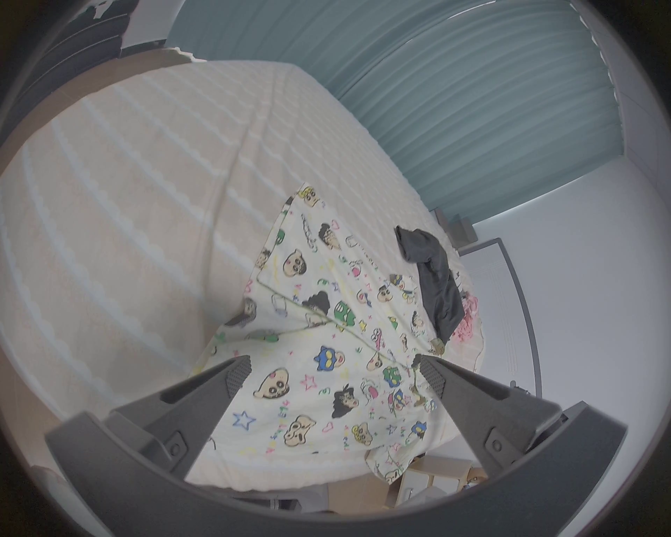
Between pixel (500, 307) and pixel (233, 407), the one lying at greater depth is pixel (500, 307).
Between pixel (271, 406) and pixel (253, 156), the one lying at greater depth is pixel (253, 156).
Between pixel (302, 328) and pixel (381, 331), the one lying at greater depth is pixel (381, 331).
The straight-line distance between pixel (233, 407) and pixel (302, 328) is 13.5 centimeters.
